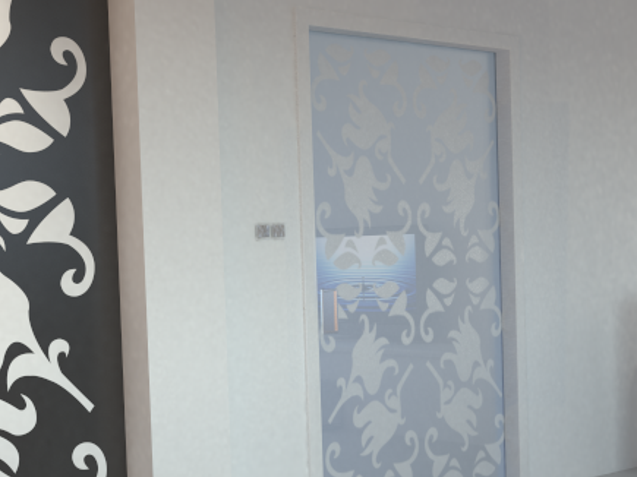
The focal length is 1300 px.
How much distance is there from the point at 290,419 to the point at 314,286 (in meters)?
0.64

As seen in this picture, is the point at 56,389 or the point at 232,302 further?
the point at 232,302

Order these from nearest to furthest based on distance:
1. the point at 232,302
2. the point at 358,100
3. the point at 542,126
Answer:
the point at 232,302
the point at 358,100
the point at 542,126

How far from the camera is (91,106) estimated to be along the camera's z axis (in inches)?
216

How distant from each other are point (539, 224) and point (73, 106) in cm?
298

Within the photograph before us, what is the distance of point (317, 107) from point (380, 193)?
58cm

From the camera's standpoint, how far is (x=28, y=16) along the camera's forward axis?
17.4ft

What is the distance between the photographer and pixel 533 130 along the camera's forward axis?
7313 mm

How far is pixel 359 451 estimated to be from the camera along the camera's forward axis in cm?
652

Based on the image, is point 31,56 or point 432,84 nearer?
point 31,56

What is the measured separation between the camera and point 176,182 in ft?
18.1

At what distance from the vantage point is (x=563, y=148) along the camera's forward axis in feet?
24.5

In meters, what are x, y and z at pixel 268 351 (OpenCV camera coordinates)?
(-0.23, 0.53, 6.05)

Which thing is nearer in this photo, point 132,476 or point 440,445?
point 132,476

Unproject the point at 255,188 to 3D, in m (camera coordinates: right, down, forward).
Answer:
(-0.29, -0.23, 6.03)

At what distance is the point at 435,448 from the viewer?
6.88 m

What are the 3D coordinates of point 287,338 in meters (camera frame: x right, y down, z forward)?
(-0.14, 0.47, 6.12)

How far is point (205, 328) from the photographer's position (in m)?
5.58

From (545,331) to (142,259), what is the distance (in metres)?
2.84

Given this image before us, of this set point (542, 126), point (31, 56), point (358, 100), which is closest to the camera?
point (31, 56)

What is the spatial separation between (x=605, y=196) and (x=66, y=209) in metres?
3.61

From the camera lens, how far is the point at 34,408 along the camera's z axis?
17.3ft

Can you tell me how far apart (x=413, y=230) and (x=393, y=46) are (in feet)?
3.14
